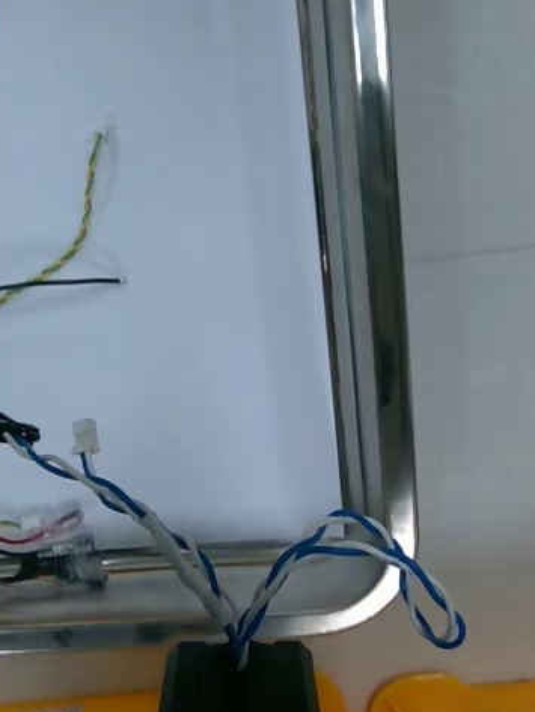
does the camera sit more than 160 mm from the point at (407, 178)
A: No
B: Yes
Answer: B
Which one is more distant from the lens: the point at (205, 354) or the point at (401, 270)?
A: the point at (205, 354)
B: the point at (401, 270)
Answer: A
Tell me which of the point at (228, 387) and the point at (237, 654) sits nearer to the lens.
A: the point at (228, 387)
B: the point at (237, 654)
Answer: B
How far does the camera sit from the point at (342, 581)?
A: 162 mm
B: 231 mm
C: 114 mm
Answer: B
is the point at (91, 63) further away than 350 mm from cam
A: No
B: Yes
Answer: A
